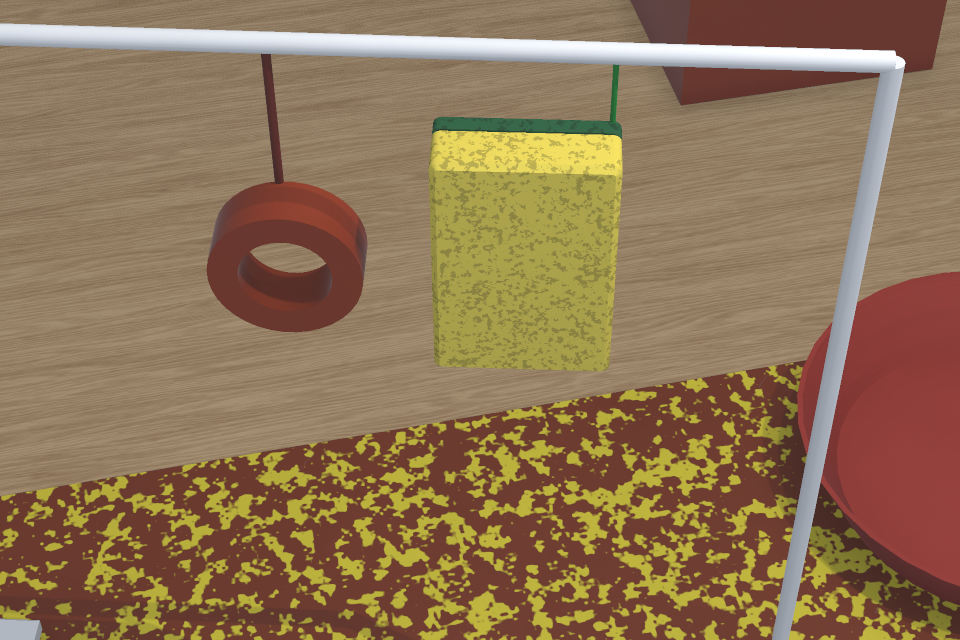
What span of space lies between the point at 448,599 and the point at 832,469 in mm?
224

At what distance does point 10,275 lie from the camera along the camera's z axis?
7.748 ft

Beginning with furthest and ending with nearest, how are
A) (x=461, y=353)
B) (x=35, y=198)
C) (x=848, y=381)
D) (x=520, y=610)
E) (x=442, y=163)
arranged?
(x=35, y=198)
(x=848, y=381)
(x=520, y=610)
(x=461, y=353)
(x=442, y=163)

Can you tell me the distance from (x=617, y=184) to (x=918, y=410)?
0.526 metres

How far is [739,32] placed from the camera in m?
2.528

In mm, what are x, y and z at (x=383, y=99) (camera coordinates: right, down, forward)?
(-138, -315, 2615)

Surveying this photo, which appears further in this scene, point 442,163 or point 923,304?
point 923,304

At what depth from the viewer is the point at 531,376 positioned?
7.329 feet

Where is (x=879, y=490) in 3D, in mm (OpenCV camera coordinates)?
(220, 94, 1007)

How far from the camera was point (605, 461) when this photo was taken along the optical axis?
1029 mm

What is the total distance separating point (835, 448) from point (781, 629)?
27.1cm

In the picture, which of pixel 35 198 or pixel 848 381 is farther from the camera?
pixel 35 198

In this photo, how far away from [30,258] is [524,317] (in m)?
1.868

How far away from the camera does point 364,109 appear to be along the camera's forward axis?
2600 mm

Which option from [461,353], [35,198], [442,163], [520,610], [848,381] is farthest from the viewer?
[35,198]

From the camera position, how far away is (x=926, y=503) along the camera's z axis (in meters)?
1.000

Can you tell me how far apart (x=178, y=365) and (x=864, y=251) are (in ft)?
5.606

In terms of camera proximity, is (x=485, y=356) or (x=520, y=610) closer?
(x=485, y=356)

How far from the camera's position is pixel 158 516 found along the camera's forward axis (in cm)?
100.2

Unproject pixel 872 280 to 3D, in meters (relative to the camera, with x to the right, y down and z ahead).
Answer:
(0.505, -0.051, 2.351)

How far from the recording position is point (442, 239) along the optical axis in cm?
59.3

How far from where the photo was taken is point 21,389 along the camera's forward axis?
2.221 metres

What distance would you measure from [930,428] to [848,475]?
0.203 feet
